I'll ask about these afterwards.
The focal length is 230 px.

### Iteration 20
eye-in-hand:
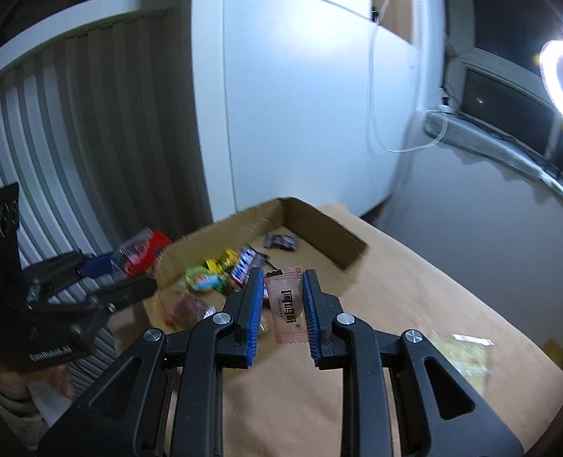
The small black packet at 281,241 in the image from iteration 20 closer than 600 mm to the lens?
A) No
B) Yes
B


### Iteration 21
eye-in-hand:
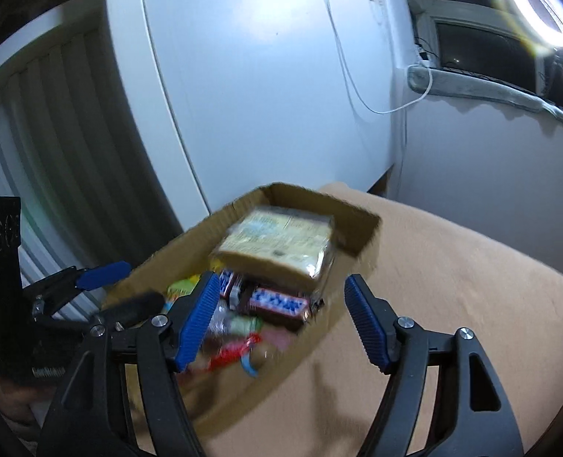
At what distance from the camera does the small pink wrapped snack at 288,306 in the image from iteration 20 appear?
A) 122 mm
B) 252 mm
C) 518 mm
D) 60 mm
A

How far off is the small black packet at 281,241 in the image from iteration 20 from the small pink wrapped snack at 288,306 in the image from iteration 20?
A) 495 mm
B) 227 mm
B

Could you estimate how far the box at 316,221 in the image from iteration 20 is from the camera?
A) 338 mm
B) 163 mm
A

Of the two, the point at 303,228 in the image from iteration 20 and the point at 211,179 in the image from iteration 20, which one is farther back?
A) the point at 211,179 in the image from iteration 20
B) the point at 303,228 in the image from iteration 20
B

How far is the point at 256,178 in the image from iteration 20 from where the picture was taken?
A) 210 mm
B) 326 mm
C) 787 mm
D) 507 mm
B

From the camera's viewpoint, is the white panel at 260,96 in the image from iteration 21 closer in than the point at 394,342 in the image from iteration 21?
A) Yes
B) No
B

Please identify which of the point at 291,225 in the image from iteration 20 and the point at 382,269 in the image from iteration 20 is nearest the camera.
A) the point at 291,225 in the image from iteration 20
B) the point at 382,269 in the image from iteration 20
B

